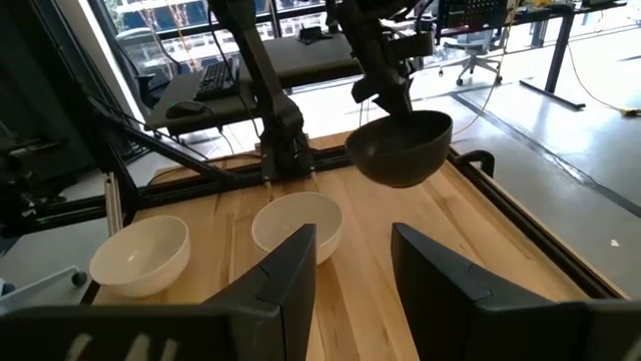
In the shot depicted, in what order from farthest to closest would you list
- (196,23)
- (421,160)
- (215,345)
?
(196,23), (421,160), (215,345)

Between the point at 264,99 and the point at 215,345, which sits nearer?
the point at 215,345

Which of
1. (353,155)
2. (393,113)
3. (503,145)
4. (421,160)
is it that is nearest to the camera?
(421,160)

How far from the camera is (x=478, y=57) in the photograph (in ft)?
11.70

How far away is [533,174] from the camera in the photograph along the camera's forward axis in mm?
2069

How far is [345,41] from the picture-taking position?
4.331 feet

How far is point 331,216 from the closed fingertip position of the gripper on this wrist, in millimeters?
457

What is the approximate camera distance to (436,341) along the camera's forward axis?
73 mm

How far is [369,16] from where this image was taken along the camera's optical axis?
461 mm

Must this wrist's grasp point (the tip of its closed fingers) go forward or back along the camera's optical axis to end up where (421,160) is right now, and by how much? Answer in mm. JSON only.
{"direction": "forward", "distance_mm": 297}

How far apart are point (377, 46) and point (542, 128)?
2.63 m

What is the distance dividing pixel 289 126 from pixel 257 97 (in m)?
0.09

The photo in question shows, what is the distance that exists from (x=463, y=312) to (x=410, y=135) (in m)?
0.47

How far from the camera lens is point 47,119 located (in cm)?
246.7

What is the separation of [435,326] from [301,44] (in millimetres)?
1441

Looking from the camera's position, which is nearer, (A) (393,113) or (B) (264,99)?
(A) (393,113)

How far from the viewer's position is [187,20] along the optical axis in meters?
3.21

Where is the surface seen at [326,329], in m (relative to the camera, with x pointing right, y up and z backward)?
(-0.001, -0.205, -0.449)

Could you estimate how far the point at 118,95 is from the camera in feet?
9.59

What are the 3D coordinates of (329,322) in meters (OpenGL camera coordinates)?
(0.003, -0.199, -0.457)

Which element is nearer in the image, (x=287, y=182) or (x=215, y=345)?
(x=215, y=345)

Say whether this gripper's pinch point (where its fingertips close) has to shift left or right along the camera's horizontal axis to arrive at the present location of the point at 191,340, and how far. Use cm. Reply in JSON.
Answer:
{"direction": "left", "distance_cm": 2.6}

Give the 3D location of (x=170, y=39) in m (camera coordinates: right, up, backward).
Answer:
(-1.551, 1.402, -3.214)

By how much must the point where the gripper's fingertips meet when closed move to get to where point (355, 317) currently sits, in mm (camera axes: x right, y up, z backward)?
(29, -174, -350)

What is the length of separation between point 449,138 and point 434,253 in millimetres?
369

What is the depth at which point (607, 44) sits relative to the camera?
3589 millimetres

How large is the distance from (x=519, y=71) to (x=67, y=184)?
4.52 metres
